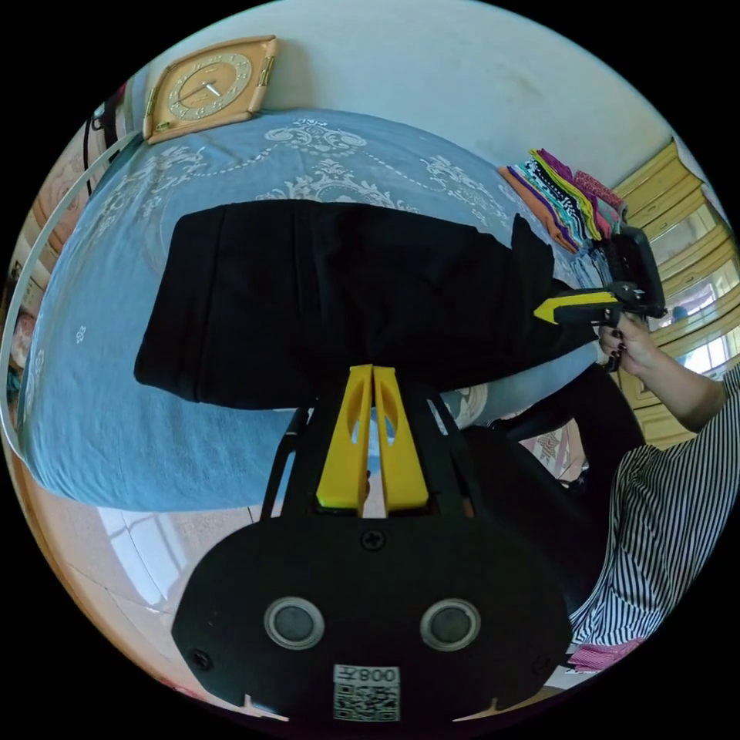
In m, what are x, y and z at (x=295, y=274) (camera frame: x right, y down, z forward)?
(-0.130, -0.175, 0.331)

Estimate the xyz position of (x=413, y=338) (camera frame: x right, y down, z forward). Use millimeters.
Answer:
(76, -72, 395)

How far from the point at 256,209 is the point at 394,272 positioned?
0.32m

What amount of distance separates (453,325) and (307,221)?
0.37 m

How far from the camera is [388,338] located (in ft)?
1.23

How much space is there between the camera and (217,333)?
0.912 ft

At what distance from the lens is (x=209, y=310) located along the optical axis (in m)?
0.28

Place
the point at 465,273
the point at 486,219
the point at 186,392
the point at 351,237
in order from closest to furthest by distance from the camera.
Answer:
1. the point at 186,392
2. the point at 351,237
3. the point at 465,273
4. the point at 486,219

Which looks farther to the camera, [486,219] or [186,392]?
[486,219]

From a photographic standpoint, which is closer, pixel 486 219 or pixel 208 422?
pixel 208 422

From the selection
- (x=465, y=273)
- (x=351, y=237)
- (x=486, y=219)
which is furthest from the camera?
(x=486, y=219)

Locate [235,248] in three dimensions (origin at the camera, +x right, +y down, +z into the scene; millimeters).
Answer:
(-239, -225, 295)

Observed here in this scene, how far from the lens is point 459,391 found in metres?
0.42

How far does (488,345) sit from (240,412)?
52.4 cm

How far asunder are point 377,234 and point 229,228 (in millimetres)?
305

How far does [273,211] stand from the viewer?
0.33 m

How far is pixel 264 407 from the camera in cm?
30.6

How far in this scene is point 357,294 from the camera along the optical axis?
368mm

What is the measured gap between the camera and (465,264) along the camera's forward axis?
20.19 inches

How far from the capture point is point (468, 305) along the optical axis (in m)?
0.48

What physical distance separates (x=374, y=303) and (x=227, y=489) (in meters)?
0.41

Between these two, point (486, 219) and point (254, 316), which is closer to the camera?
point (254, 316)

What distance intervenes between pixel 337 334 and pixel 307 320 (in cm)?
5.2
